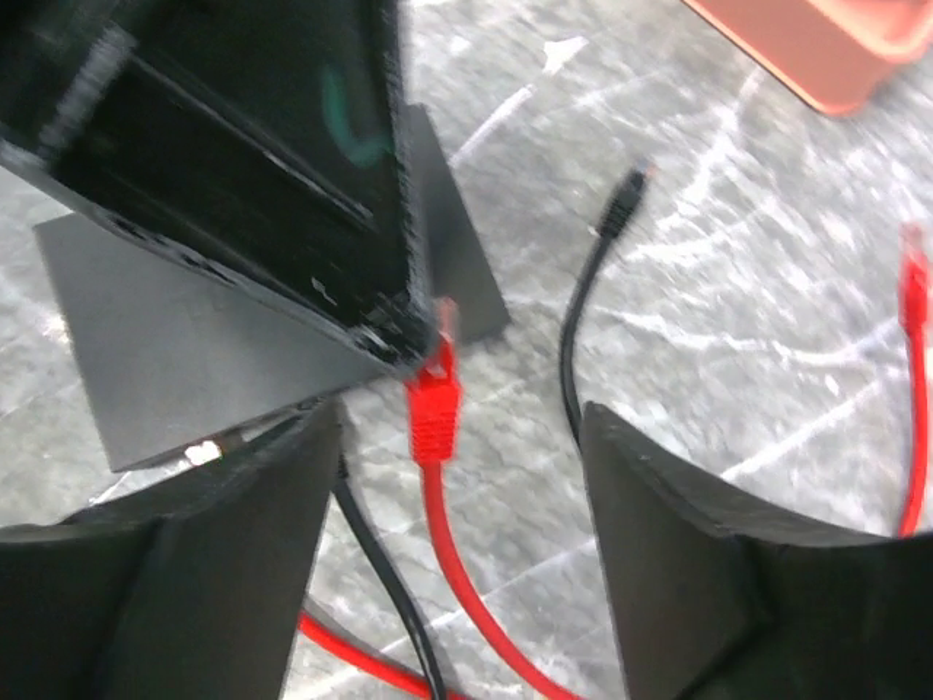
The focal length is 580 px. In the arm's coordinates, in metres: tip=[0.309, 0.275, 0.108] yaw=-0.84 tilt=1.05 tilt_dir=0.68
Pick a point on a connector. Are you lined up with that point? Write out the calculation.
Connector: at (435, 393)
Spot straight below the gripper: (457, 418)
Gap right in the picture ≈ -0.006 m
Gap up in the picture ≈ 0.005 m
Picture right, in the arm's axes = (cos(yaw), sin(yaw)) = (cos(-0.84), sin(-0.84)) = (0.667, -0.745)
Picture up, in the arm's axes = (-sin(yaw), cos(yaw)) = (0.745, 0.667)
Move = gap right · picture right + gap up · picture up = -0.006 · (0.667, -0.745) + 0.005 · (0.745, 0.667) = (0.000, 0.008) m
Target = tip + move = (0.309, 0.275) + (0.000, 0.008) = (0.309, 0.283) m
Distance to move = √(0.000² + 0.008²) = 0.008 m
Lined up (within 0.02 m)? 0.008 < 0.02, so yes
